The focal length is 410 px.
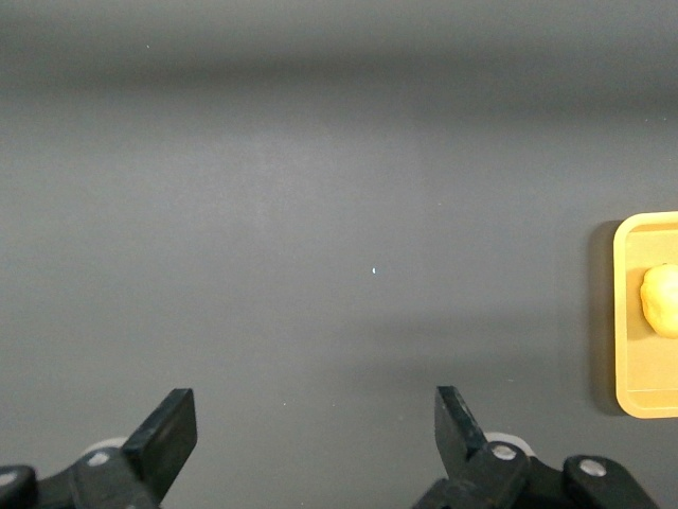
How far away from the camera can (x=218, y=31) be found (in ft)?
1.751

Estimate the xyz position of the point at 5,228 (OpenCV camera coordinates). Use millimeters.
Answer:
(-459, -42, 556)

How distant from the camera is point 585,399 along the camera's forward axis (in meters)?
0.554

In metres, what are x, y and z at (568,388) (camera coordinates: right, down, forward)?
(0.307, 0.176, 0.554)

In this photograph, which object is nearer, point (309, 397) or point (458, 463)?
point (458, 463)

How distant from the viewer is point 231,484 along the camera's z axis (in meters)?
0.573

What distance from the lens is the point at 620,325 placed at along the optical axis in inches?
20.74

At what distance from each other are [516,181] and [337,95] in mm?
260

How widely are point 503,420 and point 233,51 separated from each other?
613mm

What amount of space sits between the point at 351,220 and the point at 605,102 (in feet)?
1.194

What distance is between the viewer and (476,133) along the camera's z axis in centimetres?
53.4

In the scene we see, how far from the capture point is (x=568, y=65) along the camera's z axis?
527 millimetres

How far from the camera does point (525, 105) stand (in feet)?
1.742

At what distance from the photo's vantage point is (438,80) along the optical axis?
0.532 metres

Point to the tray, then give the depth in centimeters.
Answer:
[635,393], 54.3 centimeters

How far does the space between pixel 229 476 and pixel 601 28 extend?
0.779 meters

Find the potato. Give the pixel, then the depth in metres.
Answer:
[661, 299], 0.502 metres

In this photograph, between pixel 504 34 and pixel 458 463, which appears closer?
pixel 458 463
